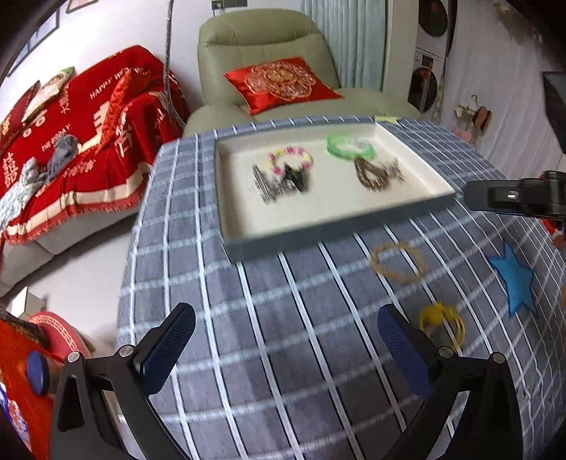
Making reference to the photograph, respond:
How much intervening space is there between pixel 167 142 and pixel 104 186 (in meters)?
0.336

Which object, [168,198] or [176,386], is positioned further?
[168,198]

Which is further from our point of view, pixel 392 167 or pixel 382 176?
pixel 392 167

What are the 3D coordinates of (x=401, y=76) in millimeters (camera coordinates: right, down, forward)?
(722, -1030, 921)

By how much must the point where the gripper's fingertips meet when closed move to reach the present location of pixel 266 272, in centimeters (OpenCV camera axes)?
(-1.6, -0.7, 6.2)

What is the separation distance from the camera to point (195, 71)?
1.048 meters

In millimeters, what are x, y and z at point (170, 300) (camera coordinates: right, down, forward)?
(-106, 54, 176)

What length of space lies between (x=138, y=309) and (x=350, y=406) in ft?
0.657

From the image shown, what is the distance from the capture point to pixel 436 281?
0.579 ft

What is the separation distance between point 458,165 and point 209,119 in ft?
2.333

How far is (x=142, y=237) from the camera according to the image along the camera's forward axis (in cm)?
21.6

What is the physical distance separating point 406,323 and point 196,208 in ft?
0.800

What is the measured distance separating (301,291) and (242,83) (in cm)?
98.0

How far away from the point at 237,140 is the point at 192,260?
0.204 metres

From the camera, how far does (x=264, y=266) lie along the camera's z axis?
0.196 m

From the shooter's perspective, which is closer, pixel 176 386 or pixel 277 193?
pixel 176 386

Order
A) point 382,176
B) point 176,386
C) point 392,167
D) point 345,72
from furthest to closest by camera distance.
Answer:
point 345,72 → point 392,167 → point 382,176 → point 176,386

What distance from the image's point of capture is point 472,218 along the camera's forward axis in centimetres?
22.9

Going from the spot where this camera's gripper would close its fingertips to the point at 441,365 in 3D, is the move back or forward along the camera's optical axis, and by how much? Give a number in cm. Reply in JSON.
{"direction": "back", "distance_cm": 7.5}

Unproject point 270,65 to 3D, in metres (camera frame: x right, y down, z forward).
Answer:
(-0.071, -0.829, 0.778)

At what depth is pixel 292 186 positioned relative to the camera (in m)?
0.250

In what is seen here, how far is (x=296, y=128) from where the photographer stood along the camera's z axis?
1.039ft

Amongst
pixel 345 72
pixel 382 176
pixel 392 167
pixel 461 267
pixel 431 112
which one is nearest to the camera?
pixel 461 267

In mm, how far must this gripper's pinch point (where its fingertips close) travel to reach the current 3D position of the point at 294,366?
58

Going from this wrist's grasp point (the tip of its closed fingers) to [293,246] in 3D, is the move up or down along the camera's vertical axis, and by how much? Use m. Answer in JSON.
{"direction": "up", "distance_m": 0.031}

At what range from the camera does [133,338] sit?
0.484 feet

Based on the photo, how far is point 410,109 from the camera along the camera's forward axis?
0.708 meters
